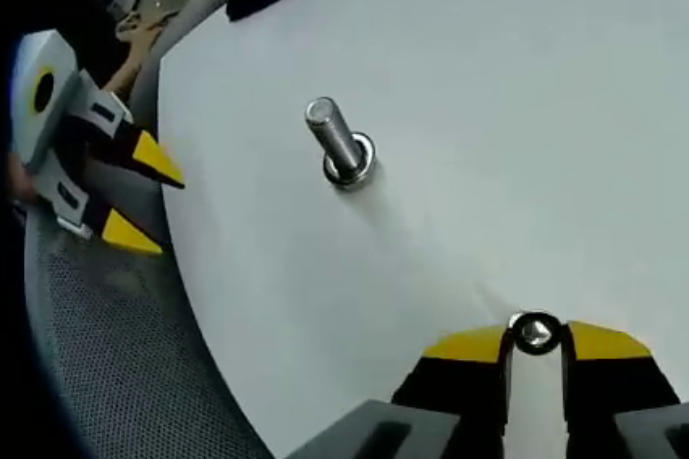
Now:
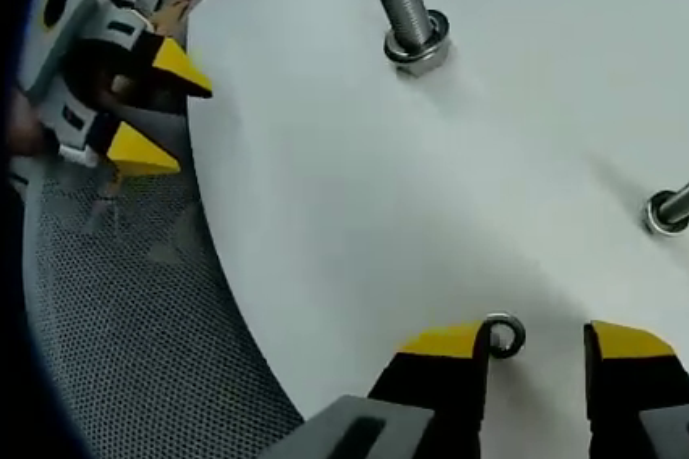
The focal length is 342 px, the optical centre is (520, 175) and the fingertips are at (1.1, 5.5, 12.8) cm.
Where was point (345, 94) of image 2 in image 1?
[295, 198]
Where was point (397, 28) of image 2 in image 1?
[332, 154]
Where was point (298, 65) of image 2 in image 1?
[257, 158]
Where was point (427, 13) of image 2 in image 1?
[357, 140]
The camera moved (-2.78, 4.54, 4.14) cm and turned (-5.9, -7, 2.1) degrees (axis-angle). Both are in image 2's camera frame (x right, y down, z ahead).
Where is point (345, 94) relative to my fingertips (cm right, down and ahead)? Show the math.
Same point in image 1: (295, 198)
Lens distortion: too large to triangulate
Depth ≈ 17.4 cm
Right of the camera ≈ -10.0 cm
Down from the camera ≈ -4.6 cm
From the fingertips = (right, down, depth) − fingertips = (-10.0, -4.6, 17.4) − (1.1, 5.5, 12.8) = (-11.1, -10.1, 4.6) cm
Would the fingertips close on that exact spot? no
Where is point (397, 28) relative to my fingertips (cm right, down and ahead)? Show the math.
Same point in image 1: (332, 154)
Lens distortion: too large to triangulate
Depth ≈ 14.9 cm
Right of the camera ≈ -6.0 cm
Down from the camera ≈ -7.2 cm
From the fingertips = (right, down, depth) − fingertips = (-6.0, -7.2, 14.9) − (1.1, 5.5, 12.8) = (-7.1, -12.7, 2.1) cm
Would the fingertips close on that exact spot? no
